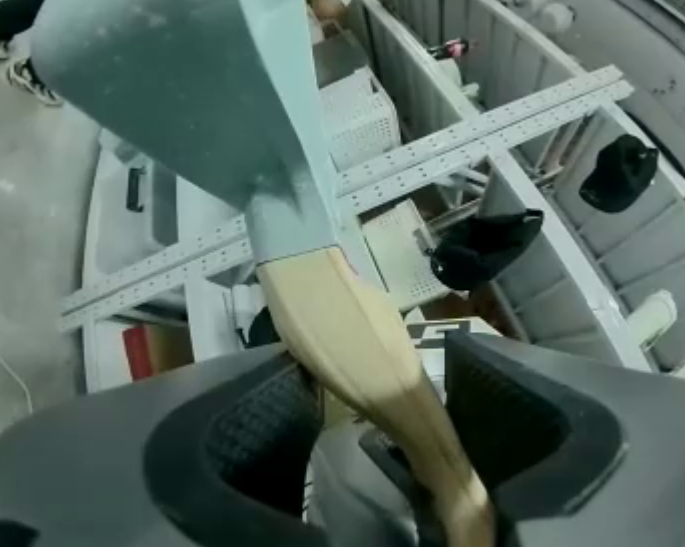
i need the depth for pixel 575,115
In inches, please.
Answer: 24.9 in
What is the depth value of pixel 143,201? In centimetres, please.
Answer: 87.8 cm
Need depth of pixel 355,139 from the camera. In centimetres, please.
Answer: 83.3 cm
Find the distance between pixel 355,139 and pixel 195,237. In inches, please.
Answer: 21.2 in
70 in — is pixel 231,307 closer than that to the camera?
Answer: Yep
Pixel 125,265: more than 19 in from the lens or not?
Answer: Yep
